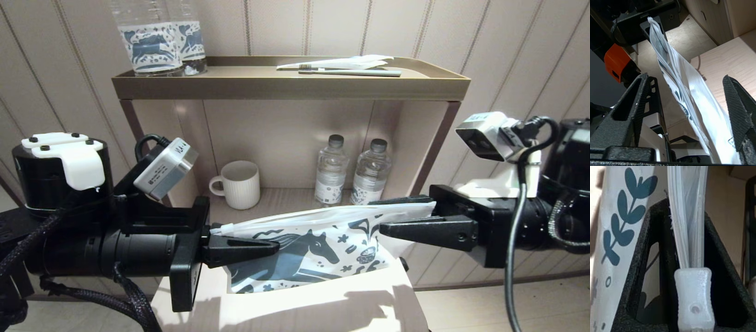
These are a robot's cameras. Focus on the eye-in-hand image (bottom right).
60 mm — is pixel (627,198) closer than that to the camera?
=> No
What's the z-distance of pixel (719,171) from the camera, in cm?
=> 172.3 cm
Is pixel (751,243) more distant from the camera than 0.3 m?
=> Yes
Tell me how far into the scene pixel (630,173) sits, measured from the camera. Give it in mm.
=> 148 mm
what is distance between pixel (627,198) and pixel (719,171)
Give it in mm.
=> 1627 mm
